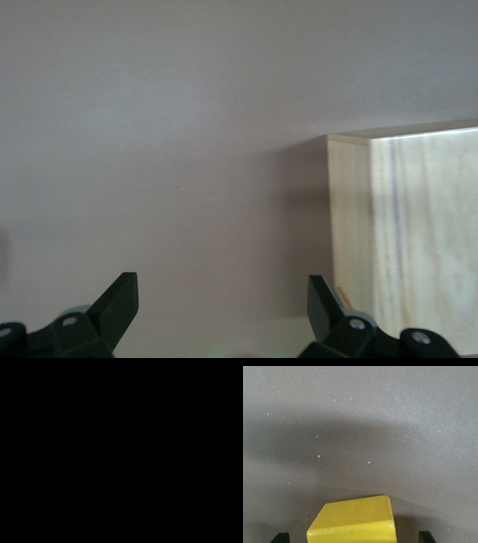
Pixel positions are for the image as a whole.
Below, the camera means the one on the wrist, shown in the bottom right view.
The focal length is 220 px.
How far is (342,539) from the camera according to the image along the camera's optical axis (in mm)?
122

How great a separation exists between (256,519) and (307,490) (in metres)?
0.05

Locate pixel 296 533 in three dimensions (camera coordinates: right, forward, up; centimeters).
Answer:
(-5.0, 17.2, -6.2)

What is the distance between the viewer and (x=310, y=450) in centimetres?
16.7

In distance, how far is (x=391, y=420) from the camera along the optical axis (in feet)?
0.53

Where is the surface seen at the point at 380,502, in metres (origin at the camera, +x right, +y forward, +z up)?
(0.014, 0.151, -0.034)

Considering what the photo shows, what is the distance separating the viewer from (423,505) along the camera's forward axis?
16.4 cm

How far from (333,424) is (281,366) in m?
0.06

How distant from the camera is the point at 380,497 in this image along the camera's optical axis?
162 millimetres

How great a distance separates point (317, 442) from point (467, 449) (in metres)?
0.11

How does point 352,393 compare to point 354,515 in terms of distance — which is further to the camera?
point 352,393

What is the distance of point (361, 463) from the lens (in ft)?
0.54

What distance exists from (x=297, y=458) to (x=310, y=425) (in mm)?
27

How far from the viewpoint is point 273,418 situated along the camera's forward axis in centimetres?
16.6

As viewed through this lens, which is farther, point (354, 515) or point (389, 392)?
point (389, 392)

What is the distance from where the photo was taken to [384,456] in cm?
16.4

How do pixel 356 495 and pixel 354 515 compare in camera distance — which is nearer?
pixel 354 515
